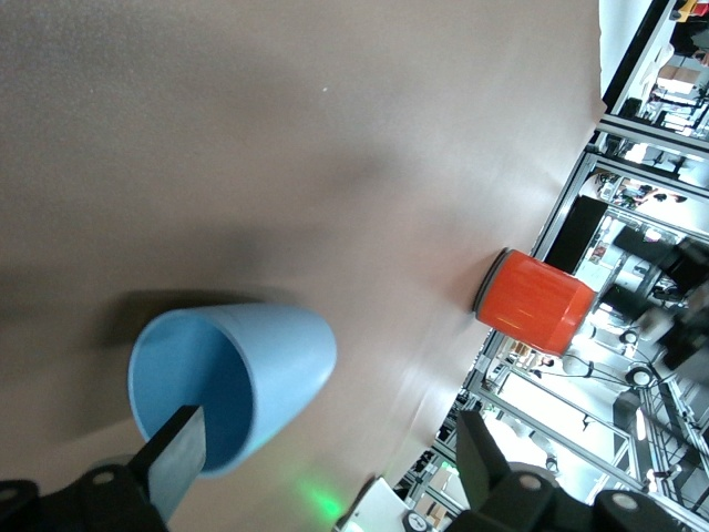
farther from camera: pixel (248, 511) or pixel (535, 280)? It's pixel (535, 280).
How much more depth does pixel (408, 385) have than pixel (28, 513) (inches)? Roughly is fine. By about 28 in.
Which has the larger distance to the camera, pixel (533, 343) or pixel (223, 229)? My answer is pixel (533, 343).
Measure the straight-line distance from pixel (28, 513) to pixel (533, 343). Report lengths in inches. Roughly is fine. That's roughly 35 in.
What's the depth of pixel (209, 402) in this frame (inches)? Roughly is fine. Around 10 in.
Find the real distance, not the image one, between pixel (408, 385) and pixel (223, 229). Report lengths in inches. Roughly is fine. About 25 in apart.
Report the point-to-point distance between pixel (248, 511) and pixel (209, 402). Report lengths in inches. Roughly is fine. Looks like 10 in.
